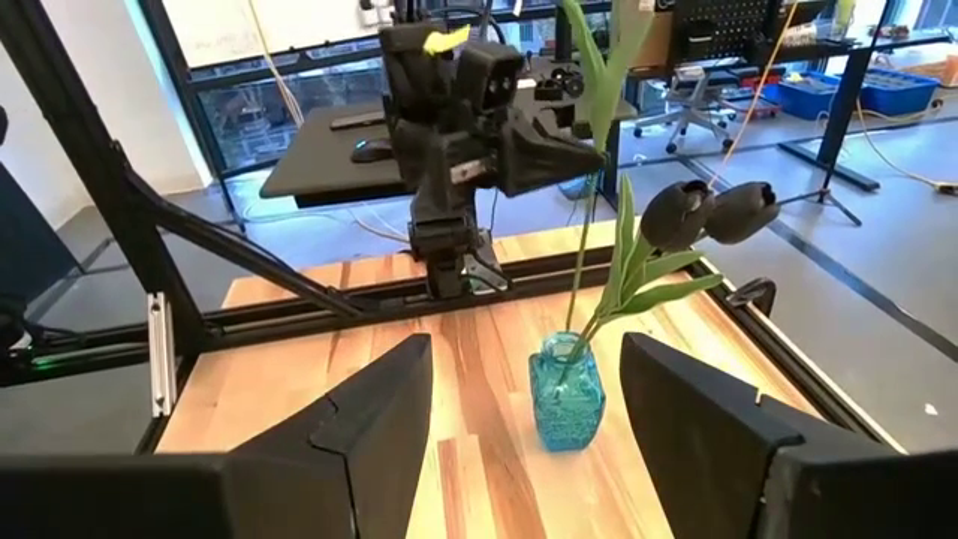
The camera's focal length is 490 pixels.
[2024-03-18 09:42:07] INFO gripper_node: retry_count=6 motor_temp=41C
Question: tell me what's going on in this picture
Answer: a gripper's two dark jaws reach over a wooden table toward a blue glass vase holding dark tulips, with another black robot arm across from it and an office-like space behind.

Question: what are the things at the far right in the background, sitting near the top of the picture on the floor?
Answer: they're blue plastic bins.

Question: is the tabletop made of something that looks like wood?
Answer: yes, the tabletop has a light wood look with visible grain.

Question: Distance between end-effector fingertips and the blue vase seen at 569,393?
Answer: 359 mm

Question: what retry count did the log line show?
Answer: 6 retries

